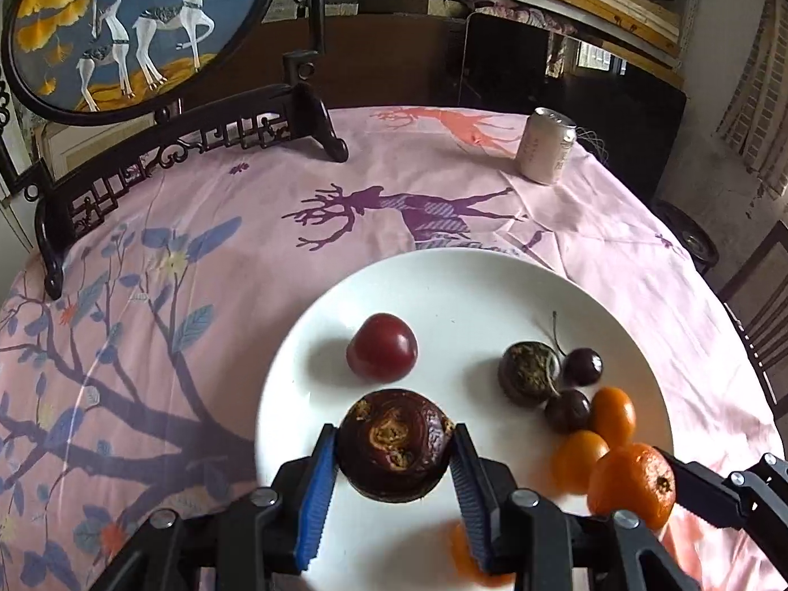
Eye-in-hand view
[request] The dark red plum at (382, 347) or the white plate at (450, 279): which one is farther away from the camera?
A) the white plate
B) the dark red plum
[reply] A
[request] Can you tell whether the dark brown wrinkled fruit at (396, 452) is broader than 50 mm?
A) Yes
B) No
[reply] B
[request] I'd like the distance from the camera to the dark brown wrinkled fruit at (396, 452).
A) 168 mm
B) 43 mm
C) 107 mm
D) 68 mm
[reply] C
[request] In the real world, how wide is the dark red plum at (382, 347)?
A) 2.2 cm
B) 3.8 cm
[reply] B
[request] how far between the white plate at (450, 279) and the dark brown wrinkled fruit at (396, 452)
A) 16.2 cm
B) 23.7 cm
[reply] A
